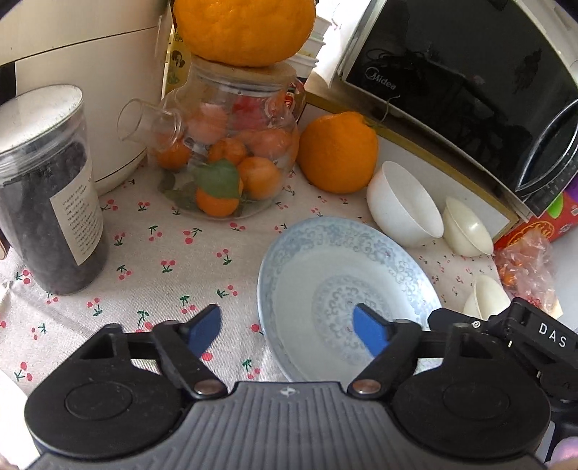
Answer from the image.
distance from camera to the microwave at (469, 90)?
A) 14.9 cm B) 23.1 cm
B)
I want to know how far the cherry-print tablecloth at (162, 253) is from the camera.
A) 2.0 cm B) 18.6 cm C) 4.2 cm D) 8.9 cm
B)
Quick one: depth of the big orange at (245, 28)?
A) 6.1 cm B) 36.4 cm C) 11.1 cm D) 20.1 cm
C)
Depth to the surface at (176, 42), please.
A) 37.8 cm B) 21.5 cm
B)
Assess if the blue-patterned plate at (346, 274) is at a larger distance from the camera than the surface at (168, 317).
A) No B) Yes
B)
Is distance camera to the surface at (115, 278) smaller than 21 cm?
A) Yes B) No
A)
